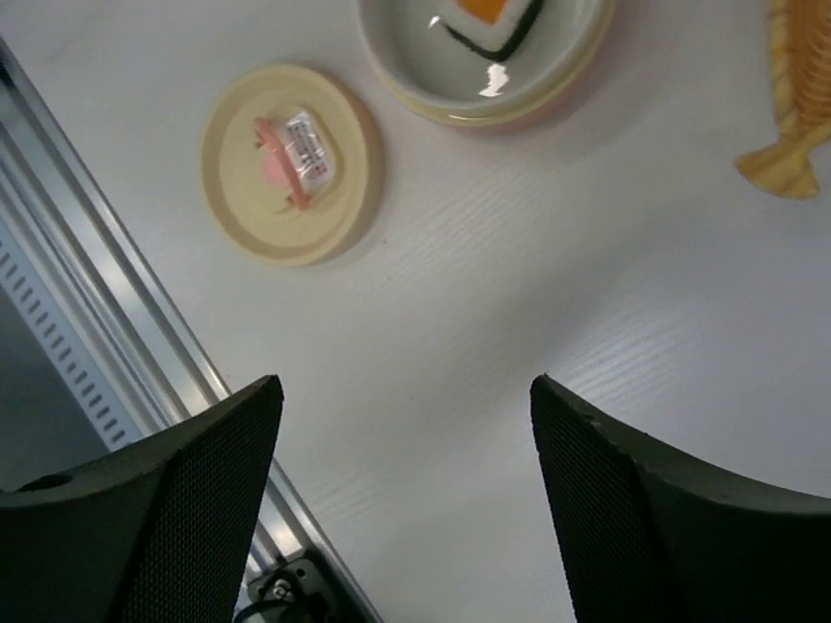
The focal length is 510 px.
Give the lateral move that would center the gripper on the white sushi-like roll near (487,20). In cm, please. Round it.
right 4 centimeters

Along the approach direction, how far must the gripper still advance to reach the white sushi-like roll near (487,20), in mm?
170 millimeters

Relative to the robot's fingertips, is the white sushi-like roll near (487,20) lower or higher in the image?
higher

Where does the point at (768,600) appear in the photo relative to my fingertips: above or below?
below

